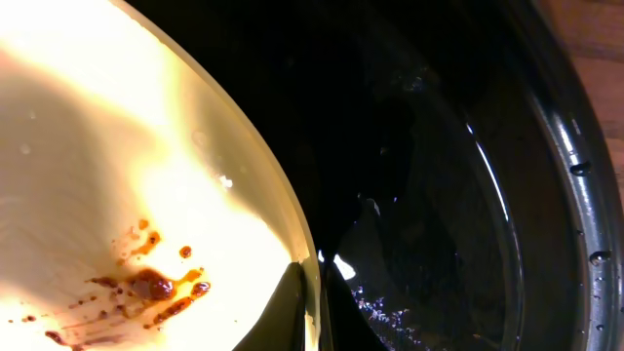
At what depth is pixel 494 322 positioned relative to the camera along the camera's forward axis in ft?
0.333

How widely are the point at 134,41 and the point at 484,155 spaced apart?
92 mm

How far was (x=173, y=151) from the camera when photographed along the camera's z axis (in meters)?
0.086

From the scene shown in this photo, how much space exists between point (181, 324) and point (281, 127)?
0.256ft

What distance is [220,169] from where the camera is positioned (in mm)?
87

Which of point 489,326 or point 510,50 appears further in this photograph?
point 489,326

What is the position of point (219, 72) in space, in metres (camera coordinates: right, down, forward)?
(-0.022, -0.025, 0.078)

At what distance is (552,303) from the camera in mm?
99

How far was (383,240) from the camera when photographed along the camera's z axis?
9.2 centimetres

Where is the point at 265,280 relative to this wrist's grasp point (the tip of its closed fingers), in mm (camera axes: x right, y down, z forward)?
(-13, -2, 4)

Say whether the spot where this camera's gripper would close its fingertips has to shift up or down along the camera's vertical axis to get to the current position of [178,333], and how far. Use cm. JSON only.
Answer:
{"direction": "down", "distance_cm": 2.1}

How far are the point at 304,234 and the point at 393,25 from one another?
5.9 centimetres

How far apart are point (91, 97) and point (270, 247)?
63 mm

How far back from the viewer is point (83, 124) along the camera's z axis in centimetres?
8.6

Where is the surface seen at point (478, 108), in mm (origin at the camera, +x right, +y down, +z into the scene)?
(43, -17, 80)

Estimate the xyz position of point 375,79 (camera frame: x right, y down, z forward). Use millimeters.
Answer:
(16, -23, 78)

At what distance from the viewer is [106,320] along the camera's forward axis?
11.0 centimetres

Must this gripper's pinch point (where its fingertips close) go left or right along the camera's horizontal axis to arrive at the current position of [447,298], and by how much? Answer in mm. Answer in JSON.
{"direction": "right", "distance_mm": 43}

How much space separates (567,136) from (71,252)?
15.0 cm

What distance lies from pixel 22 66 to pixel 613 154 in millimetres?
158

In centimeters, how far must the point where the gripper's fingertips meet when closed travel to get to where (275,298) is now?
2.6

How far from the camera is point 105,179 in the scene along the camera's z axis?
9.3cm

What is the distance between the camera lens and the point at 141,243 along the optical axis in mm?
99

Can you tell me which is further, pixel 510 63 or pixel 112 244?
pixel 112 244
